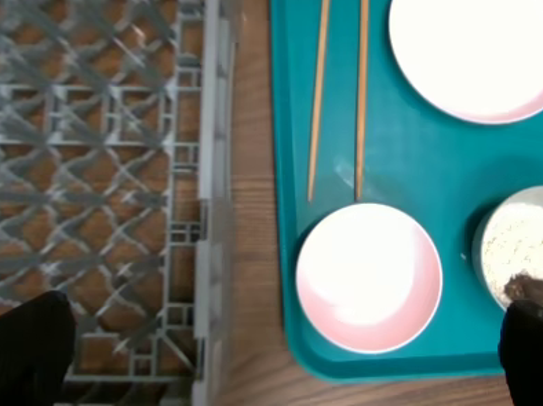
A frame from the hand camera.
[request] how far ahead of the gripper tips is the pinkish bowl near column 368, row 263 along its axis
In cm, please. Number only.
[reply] 25.1
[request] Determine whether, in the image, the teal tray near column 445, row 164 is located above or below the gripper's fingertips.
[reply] above
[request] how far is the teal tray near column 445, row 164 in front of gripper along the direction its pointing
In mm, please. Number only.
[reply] 310
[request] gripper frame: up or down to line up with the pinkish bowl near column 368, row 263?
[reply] down
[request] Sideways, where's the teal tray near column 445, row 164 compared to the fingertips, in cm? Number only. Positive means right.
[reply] 14.8
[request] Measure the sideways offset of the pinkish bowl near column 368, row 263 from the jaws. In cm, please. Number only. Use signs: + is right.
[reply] 7.1
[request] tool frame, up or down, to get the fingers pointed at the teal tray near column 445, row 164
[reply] down
